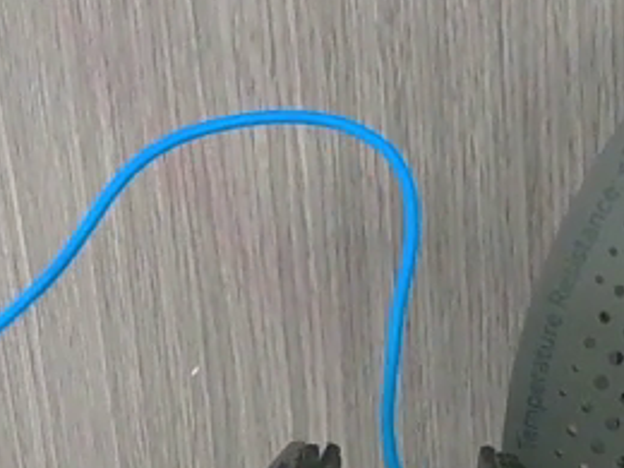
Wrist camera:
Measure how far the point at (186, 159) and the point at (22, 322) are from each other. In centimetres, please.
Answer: 7.6 centimetres
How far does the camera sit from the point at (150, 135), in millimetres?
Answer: 250 millimetres
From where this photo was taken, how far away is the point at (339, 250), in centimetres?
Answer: 22.9 centimetres
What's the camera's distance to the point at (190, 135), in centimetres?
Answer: 24.0 centimetres
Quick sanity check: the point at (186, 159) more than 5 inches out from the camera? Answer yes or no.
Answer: yes
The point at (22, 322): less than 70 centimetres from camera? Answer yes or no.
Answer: yes
